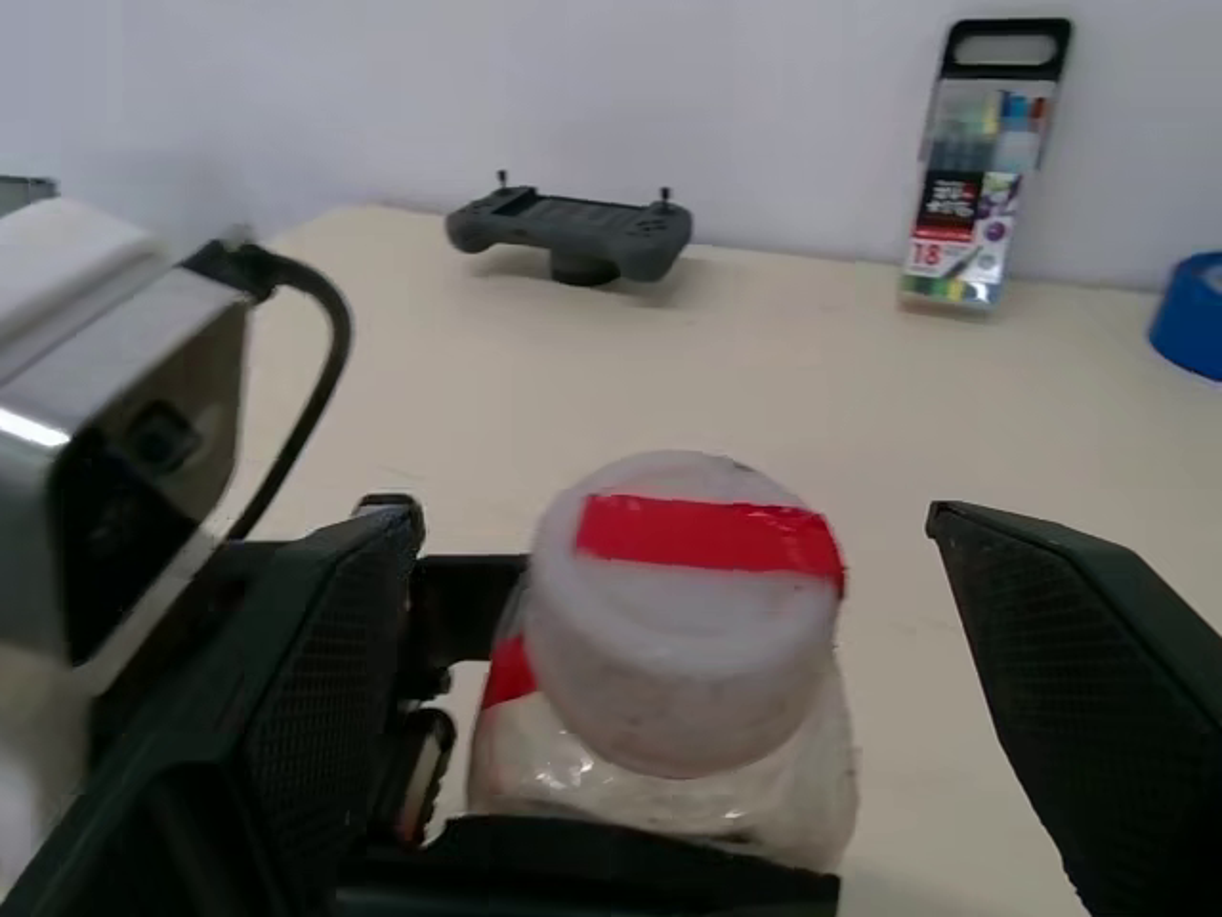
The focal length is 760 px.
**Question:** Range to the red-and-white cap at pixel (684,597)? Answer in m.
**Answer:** 0.088

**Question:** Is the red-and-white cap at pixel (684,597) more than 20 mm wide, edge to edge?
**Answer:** yes

